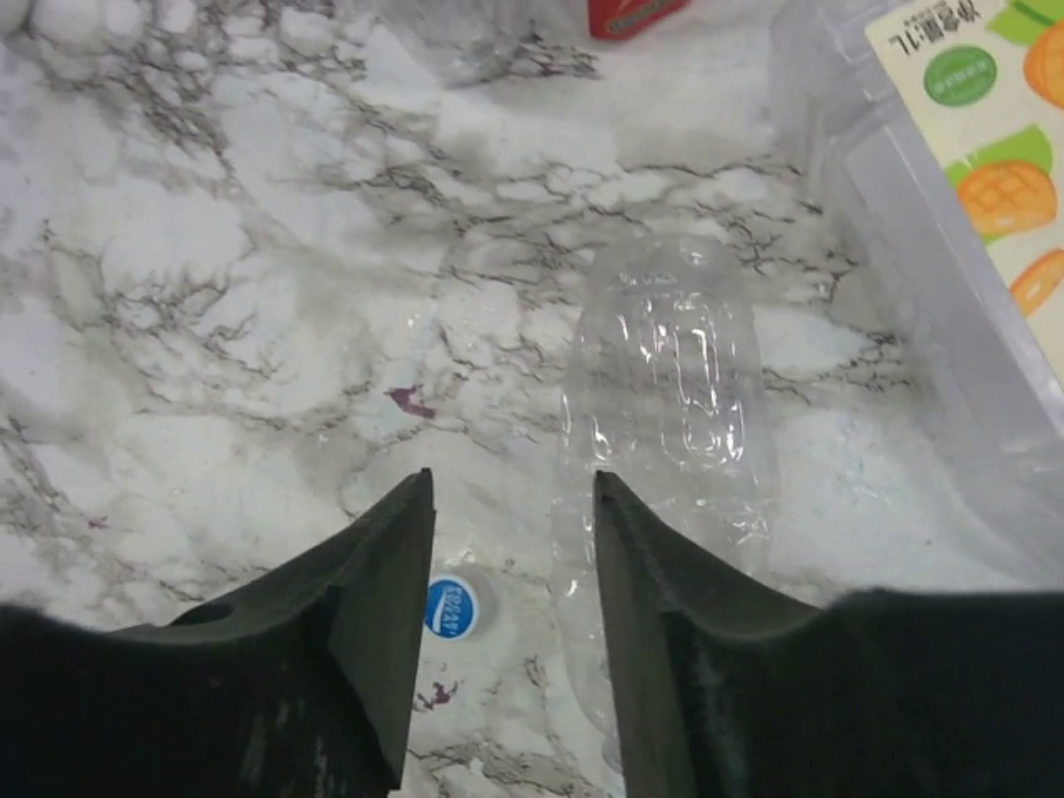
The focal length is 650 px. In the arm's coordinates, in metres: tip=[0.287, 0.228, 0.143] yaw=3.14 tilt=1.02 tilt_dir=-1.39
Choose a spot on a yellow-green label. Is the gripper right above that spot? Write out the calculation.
Yellow-green label: pixel (973, 67)
Spot straight below the gripper: (617, 486)
Gap right in the picture: about 0.115 m
Gap up in the picture: about 0.109 m
Picture right, in the arm's axes = (cos(yaw), sin(yaw)) = (cos(3.14), sin(3.14)) = (-1.000, 0.002)
Picture up, in the arm's axes = (-sin(yaw), cos(yaw)) = (-0.002, -1.000)
Move = gap right * picture right + gap up * picture up = 0.115 * (-1.000, 0.002) + 0.109 * (-0.002, -1.000) = (-0.115, -0.109) m
Goal = tip + move = (0.287, 0.228) + (-0.115, -0.109) = (0.172, 0.119) m
Distance to move = sqrt((-0.115)^2 + (-0.109)^2) = 0.158 m
Lined up (within 0.02 m)? 0.158 >= 0.02, so no
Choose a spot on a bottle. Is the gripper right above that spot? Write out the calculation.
Bottle: pixel (662, 389)
Spot straight below the gripper: (617, 486)
Gap right in the picture: about 0.020 m
Gap up in the picture: about 0.040 m
Picture right, in the arm's axes = (cos(yaw), sin(yaw)) = (cos(3.14), sin(3.14)) = (-1.000, 0.002)
Picture up, in the arm's axes = (-sin(yaw), cos(yaw)) = (-0.002, -1.000)
Move = gap right * picture right + gap up * picture up = 0.020 * (-1.000, 0.002) + 0.040 * (-0.002, -1.000) = (-0.020, -0.040) m
Goal = tip + move = (0.287, 0.228) + (-0.020, -0.040) = (0.267, 0.188) m
Distance to move = sqrt((-0.020)^2 + (-0.040)^2) = 0.045 m
Lined up (within 0.02 m)? 0.045 >= 0.02, so no
